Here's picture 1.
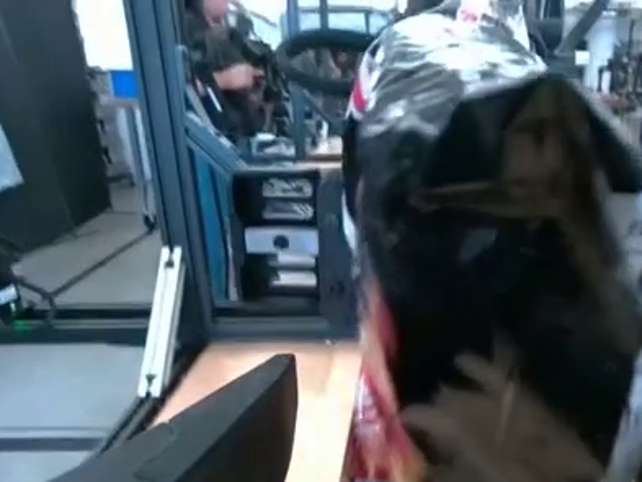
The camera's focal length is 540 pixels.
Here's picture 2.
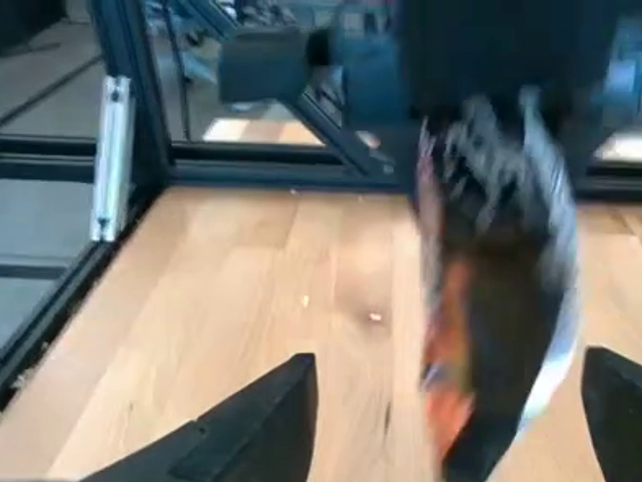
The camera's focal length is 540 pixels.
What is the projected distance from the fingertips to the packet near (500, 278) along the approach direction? 0.04 m
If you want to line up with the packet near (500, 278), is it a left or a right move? right
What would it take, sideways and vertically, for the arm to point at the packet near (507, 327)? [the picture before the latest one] right: 0.00 m / up: 0.03 m
